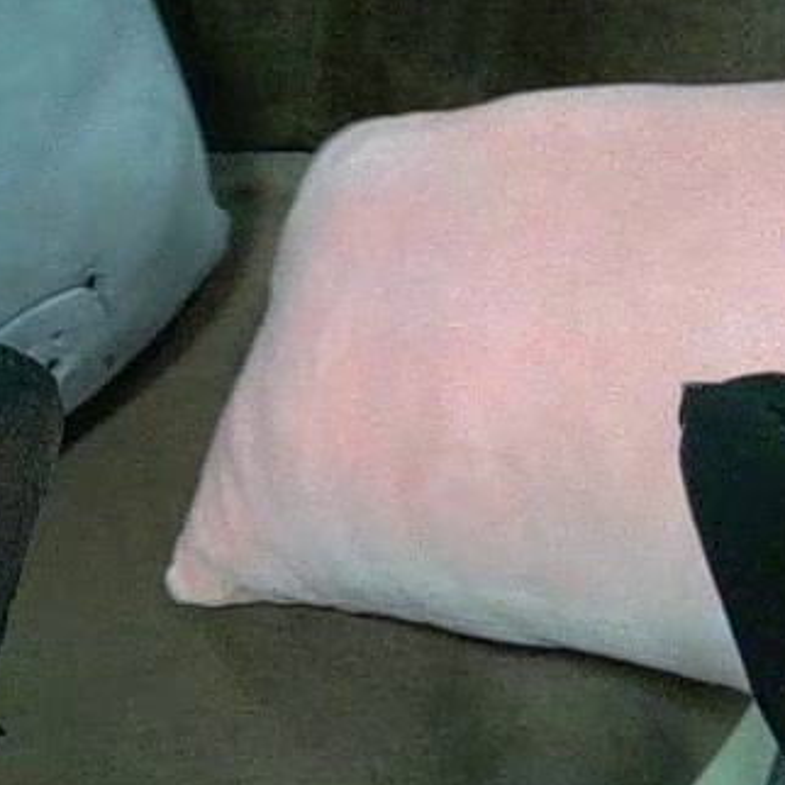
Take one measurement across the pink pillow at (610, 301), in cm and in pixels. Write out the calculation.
Actual size ≈ 23.8 cm
Edges: (610, 88), (610, 657)
Size in pixels = 657 - 88 = 569 px
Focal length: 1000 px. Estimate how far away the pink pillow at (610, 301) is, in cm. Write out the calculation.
Distance = focal length * actual size / size in pixels = 1000 * 23.8 / 569 = 41.8 cm
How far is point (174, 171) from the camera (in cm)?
51.1
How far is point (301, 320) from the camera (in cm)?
44.8
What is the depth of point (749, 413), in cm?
8.9
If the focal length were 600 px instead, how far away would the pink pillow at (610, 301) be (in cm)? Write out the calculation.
Distance = focal length * actual size / size in pixels = 600 * 23.8 / 569 = 25.1 cm
